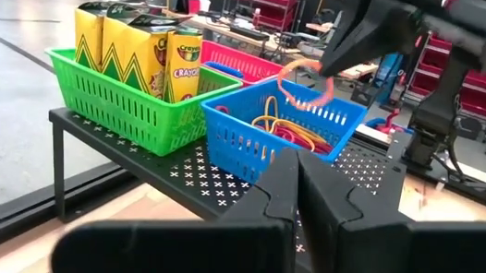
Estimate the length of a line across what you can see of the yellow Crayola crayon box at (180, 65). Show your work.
True span ≈ 3.0 cm
Edge pixels: (166, 64), (198, 67)
Span in the image = √((198 - 166)² + (67 - 64)²) = 32 px
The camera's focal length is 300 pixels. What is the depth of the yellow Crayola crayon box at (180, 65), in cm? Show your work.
Distance from the camera = focal length × true span / span in the image = 300 × 3.0 / 32 = 28.1 cm
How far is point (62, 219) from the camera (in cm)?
33.1
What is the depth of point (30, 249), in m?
0.296
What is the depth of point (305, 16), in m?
4.464
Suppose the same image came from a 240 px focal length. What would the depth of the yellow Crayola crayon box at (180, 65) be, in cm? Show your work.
Distance from the camera = focal length × true span / span in the image = 240 × 3.0 / 32 = 22.5 cm
